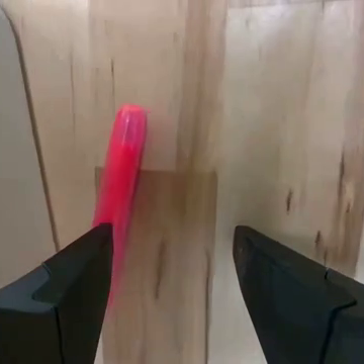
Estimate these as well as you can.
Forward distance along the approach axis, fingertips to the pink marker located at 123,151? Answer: 1.0 centimetres
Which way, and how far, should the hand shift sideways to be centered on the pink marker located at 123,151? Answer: Left: 1.9 centimetres
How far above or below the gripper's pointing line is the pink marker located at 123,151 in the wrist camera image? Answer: Up: 2.8 centimetres
